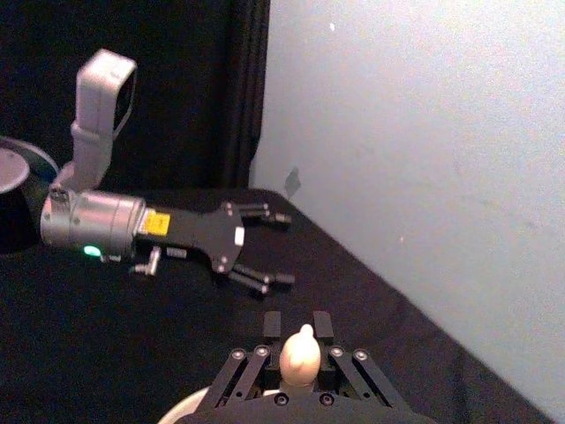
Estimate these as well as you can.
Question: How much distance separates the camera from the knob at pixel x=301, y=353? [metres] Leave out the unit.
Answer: 0.128

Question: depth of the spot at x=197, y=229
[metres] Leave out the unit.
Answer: 0.329

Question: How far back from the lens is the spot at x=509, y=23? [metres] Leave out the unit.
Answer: 0.375

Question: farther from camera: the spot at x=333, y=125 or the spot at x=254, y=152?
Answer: spot at x=254, y=152

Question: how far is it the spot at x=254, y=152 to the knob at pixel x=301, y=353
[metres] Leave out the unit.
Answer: 0.872

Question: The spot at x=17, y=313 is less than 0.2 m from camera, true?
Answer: No.

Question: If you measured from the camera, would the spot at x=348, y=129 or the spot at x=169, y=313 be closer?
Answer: spot at x=169, y=313

